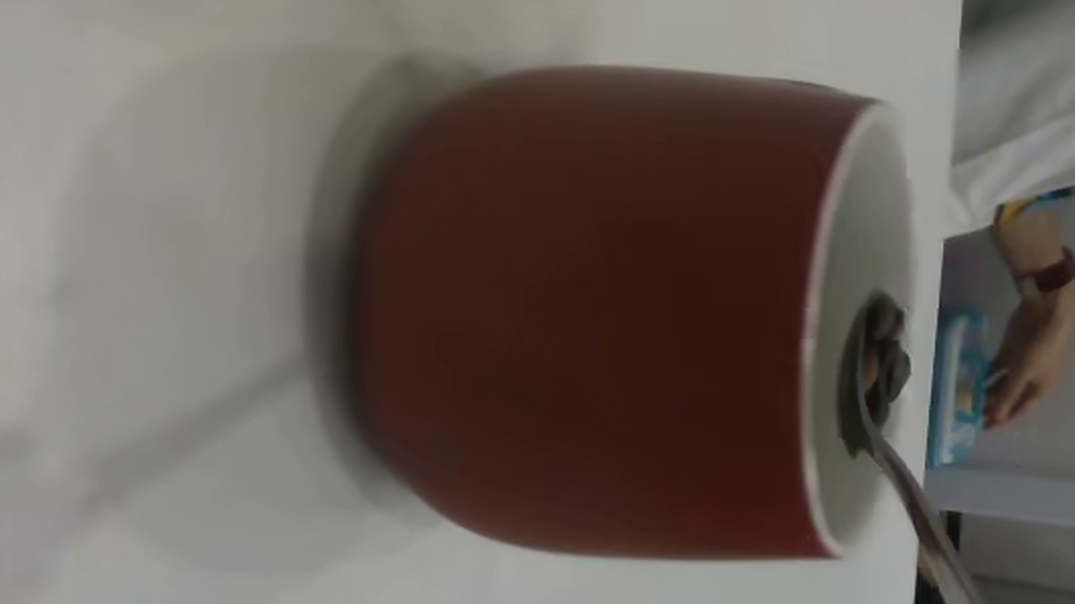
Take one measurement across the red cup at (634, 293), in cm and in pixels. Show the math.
True size: about 8.3 cm
Endpoints: (619, 553), (647, 71)
Size in pixels = sqrt((647 - 619)^2 + (553 - 71)^2) = 483 px
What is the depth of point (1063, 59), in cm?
88.6
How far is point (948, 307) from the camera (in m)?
1.615
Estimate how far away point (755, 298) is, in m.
0.184
